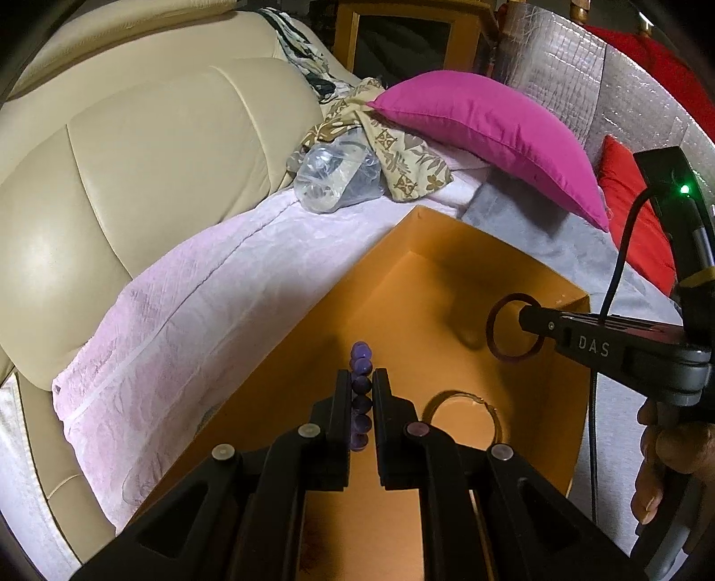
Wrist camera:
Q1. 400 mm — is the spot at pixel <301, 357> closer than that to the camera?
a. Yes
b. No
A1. a

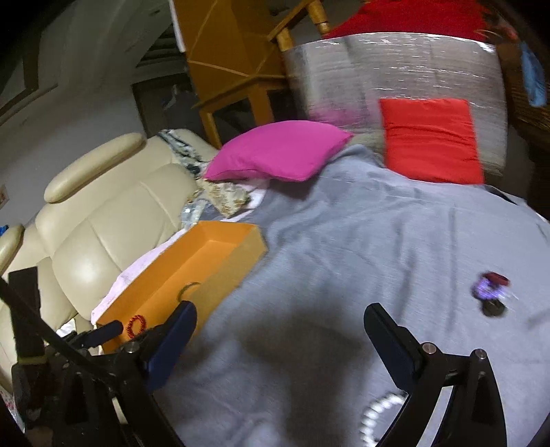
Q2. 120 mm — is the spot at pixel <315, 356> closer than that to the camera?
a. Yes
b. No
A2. b

